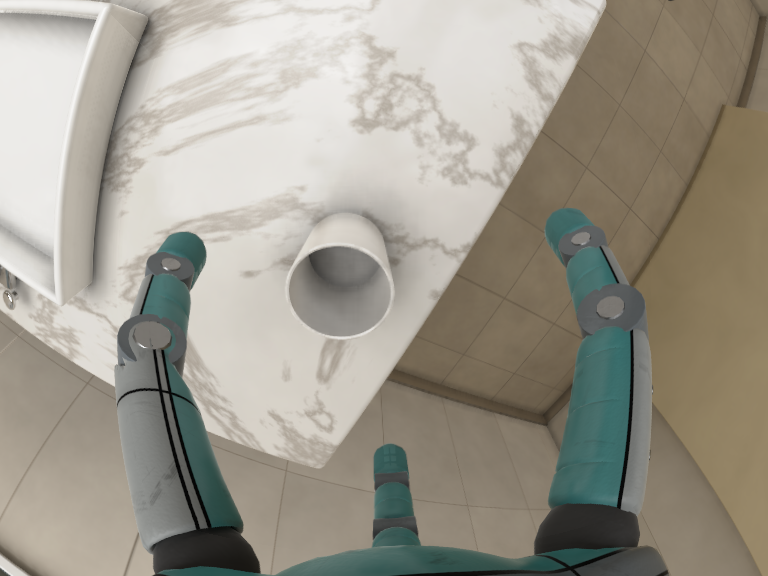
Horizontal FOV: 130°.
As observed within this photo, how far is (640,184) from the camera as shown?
3.499 feet

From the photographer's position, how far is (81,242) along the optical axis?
0.235 m

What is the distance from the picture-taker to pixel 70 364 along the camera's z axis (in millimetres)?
640

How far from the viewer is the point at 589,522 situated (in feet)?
0.121

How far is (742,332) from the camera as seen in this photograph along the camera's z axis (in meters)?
0.687

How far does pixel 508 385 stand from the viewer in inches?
58.92

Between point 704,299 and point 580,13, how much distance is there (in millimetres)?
1289

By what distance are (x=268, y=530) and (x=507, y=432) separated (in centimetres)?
113.9

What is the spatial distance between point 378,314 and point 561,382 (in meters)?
1.645

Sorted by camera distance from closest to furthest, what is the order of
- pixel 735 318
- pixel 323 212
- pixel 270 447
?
pixel 323 212 → pixel 270 447 → pixel 735 318

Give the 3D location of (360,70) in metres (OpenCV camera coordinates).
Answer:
(-0.018, -0.163, 0.218)

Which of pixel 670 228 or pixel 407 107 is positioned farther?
pixel 670 228

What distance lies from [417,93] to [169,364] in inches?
9.63

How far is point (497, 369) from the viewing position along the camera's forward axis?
1.443 m

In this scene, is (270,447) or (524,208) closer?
(270,447)

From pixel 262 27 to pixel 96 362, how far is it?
0.441 m

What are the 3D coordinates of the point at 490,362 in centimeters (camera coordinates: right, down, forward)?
(46.8, 32.8, 142.0)

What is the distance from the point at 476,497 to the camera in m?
0.980

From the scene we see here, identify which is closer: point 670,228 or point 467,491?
point 467,491

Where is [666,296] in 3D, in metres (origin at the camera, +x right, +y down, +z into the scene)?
(1.172, 0.035, 1.068)

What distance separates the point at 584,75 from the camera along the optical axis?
88.2 cm

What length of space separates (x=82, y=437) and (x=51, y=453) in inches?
3.85

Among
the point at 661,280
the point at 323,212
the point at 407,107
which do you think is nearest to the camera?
the point at 407,107
